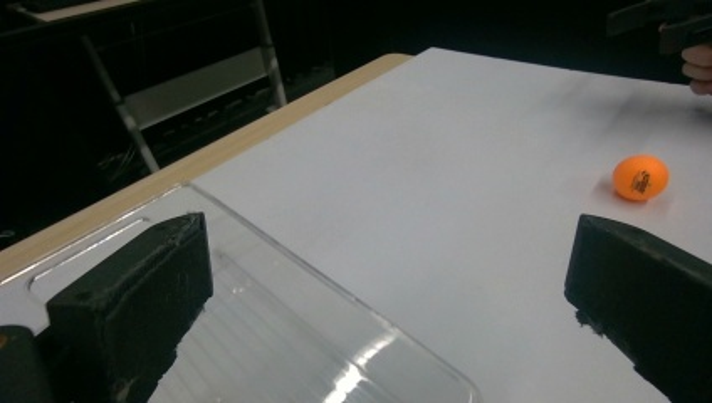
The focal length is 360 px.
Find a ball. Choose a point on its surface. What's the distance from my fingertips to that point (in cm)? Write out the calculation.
Where the fingertips would meet: pixel (389, 222), depth ≈ 11.2 cm
Ball: pixel (640, 177), depth ≈ 30.6 cm
Forward = object depth - fingertip depth = 30.6 - 11.2 = 19.4 cm
Right of the fingertips ≈ 23.2 cm
Down from the fingertips ≈ -2.7 cm
Distance = √(forward² + right² + down²) = √(19.4² + 23.2² + (-2.7)²) = 30.4 cm
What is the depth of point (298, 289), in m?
0.285
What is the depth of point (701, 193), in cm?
32.4
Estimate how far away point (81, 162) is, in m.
1.262
